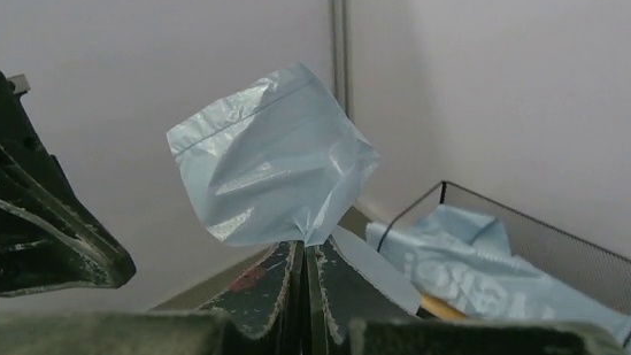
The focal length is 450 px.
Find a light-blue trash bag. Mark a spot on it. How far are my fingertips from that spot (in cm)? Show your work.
Where the fingertips would meet: at (307, 225), depth: about 14.9 cm
Light-blue trash bag: at (274, 161), depth: about 11.5 cm
Forward = object depth - fingertip depth = 11.5 - 14.9 = -3.4 cm
Right of the fingertips: about -0.8 cm
Down from the fingertips: about -2.1 cm
Distance = sqrt(forward^2 + right^2 + down^2) = sqrt((-3.4)^2 + (-0.8)^2 + (-2.1)^2) = 4.1 cm
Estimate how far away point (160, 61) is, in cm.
68.8
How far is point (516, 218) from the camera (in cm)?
62.4
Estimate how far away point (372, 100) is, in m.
0.88
